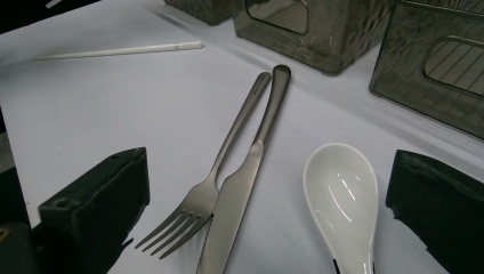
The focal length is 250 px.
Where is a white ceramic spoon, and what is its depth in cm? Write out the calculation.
Position in the image: (344, 200)
Opposite edges: (309, 208), (378, 208)
Apparent span = 378 − 309 = 69 px
Actual span ≈ 3.7 cm
Distance from the camera = focal length × actual span ÷ apparent span = 250 × 3.7 ÷ 69 = 13.4 cm
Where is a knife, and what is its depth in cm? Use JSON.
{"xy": [240, 194], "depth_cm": 16.3}
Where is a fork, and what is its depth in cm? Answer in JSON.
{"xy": [196, 208], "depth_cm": 16.0}
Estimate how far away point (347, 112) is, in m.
0.200
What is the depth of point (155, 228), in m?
0.156
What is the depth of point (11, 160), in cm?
22.5
